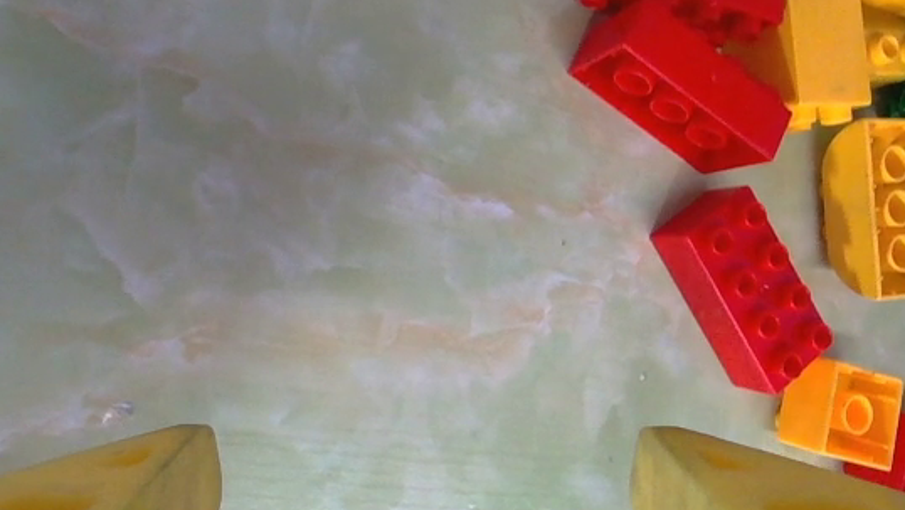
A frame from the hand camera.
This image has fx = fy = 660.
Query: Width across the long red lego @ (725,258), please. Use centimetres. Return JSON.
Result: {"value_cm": 3}
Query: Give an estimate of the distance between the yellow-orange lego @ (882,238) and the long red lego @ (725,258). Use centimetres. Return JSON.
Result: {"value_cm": 7}
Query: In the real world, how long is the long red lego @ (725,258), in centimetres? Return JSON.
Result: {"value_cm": 7}
